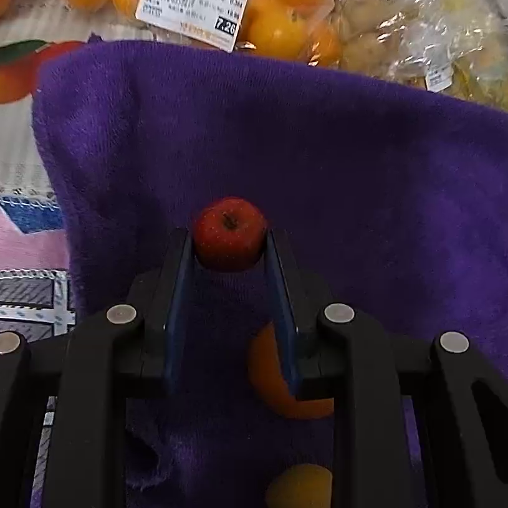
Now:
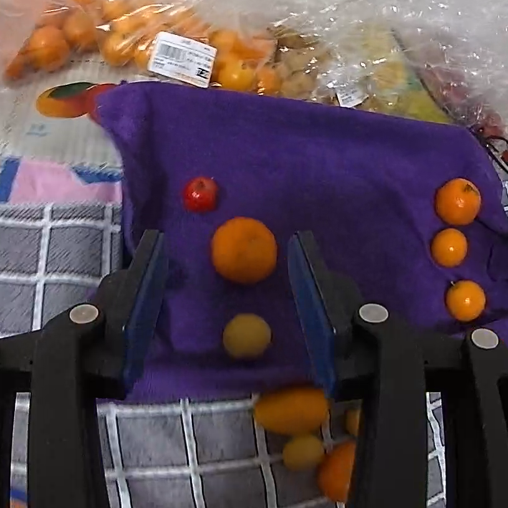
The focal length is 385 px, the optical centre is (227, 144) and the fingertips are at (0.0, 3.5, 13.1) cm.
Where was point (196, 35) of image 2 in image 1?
out of view
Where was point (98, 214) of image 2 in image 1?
[44, 295]
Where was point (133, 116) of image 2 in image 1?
[102, 103]
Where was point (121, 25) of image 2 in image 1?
out of view
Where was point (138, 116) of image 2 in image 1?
[112, 104]
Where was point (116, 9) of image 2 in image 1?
out of view
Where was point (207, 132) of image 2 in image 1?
[229, 131]
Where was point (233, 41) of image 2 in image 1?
out of view
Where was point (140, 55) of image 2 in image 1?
out of view
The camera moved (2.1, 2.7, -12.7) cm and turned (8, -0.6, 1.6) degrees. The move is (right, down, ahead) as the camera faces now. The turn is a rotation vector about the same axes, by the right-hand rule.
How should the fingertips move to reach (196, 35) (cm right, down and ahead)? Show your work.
In image 1: out of view, so can't triangulate
Depth by eye ≈ 32.7 cm
Right of the camera ≈ -2.7 cm
Down from the camera ≈ -9.5 cm
Offset = (right, down, depth) − fingertips = (-2.7, -9.5, 32.7) − (0.0, 3.5, 13.1) = (-2.7, -13.0, 19.6) cm
If I closed now, would that point be between the fingertips? no
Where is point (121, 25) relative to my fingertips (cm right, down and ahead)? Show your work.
In image 1: out of view, so can't triangulate
Depth by eye ≈ 32.7 cm
Right of the camera ≈ -9.5 cm
Down from the camera ≈ -10.7 cm
Offset = (right, down, depth) − fingertips = (-9.5, -10.7, 32.7) − (0.0, 3.5, 13.1) = (-9.5, -14.2, 19.6) cm
If I closed now, would that point be between the fingertips? no
